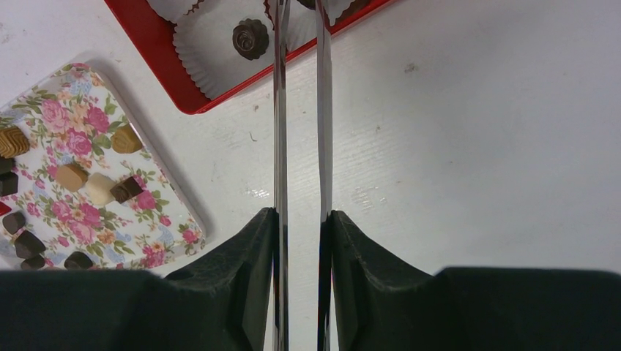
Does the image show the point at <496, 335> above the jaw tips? No.
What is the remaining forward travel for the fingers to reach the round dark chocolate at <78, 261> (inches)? Around 3.3 in to go.
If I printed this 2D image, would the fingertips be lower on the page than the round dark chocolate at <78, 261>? No.
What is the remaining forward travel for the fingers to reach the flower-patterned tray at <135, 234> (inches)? Around 3.9 in to go.
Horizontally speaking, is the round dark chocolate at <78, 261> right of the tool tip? no
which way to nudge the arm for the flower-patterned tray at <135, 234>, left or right The flower-patterned tray at <135, 234>? left.
